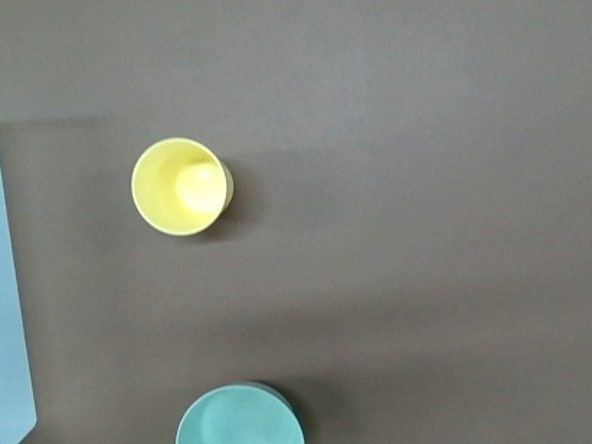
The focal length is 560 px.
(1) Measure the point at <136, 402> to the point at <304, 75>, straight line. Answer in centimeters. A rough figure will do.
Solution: Between the point at <136, 402> and the point at <304, 75>, the distance is 36 centimeters.
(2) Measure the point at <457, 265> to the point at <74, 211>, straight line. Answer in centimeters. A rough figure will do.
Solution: Between the point at <457, 265> and the point at <74, 211>, the distance is 37 centimeters.
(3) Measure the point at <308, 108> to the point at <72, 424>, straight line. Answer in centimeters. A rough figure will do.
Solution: Between the point at <308, 108> and the point at <72, 424>, the distance is 39 centimeters.
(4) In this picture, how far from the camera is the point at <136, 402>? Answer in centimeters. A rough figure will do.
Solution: Along the camera's viewing axis, the point at <136, 402> is 56 centimeters out.
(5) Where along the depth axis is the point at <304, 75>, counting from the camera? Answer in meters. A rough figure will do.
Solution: Measured from the camera, the point at <304, 75> is 0.51 meters away.
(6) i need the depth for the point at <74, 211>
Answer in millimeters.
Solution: The estimated depth of the point at <74, 211> from the camera is 546 millimeters.
